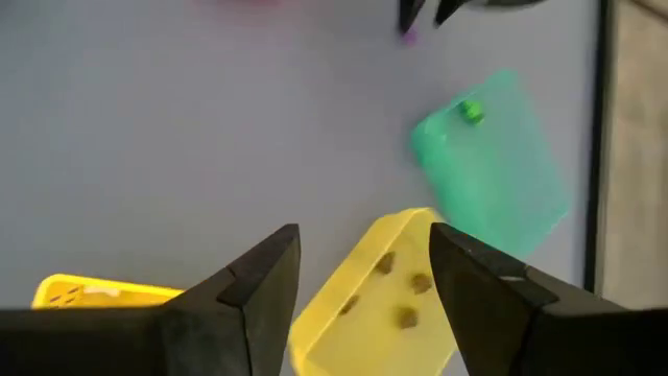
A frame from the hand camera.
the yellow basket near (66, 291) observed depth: 0.23 meters.
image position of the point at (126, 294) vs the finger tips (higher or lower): Lower.
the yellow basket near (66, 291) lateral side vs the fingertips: Left.
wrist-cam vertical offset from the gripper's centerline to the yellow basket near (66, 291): 0.09 meters down.
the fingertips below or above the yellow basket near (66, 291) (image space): Above.
